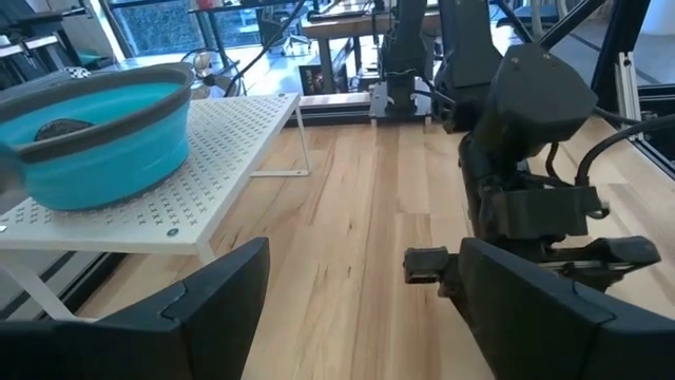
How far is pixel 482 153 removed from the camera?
10.96 inches

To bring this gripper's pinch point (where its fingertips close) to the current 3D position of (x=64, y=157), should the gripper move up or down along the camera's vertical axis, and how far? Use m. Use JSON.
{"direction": "up", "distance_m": 0.044}

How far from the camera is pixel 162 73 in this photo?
0.38 m

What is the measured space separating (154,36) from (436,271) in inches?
191.46

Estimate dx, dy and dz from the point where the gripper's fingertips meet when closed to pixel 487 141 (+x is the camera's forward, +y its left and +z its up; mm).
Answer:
(154, -104, 59)

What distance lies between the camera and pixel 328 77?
2056 millimetres

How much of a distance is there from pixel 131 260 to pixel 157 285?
7.7 centimetres

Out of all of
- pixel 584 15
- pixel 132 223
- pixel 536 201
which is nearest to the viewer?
pixel 536 201

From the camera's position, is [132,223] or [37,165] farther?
[132,223]

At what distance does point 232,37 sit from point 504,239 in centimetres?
421.1

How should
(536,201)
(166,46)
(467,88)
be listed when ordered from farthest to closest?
(166,46) > (467,88) > (536,201)

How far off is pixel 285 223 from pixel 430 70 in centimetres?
43.9

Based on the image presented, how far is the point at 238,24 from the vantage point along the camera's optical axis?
375.9cm

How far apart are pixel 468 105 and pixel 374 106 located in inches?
17.00

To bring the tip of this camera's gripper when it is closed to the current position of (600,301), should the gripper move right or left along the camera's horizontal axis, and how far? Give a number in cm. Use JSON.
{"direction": "right", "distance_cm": 4.1}

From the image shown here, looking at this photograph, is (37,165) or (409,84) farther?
(409,84)

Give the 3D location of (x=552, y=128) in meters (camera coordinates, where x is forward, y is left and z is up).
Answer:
(0.218, -0.136, 0.042)

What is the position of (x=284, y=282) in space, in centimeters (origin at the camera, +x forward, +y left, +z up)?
(39.0, 6.3, -10.1)

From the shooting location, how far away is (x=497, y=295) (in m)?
0.09

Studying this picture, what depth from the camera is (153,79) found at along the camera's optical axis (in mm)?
383

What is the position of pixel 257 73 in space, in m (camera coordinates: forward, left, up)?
(3.771, 0.905, 1.328)

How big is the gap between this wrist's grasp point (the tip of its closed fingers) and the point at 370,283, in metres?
0.28

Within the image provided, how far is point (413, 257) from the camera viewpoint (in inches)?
10.69

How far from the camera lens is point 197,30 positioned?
3.95m

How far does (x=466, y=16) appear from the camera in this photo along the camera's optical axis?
31.7 centimetres

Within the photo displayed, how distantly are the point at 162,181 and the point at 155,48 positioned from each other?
4695 millimetres

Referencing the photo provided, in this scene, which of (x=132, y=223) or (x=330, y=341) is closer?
(x=132, y=223)
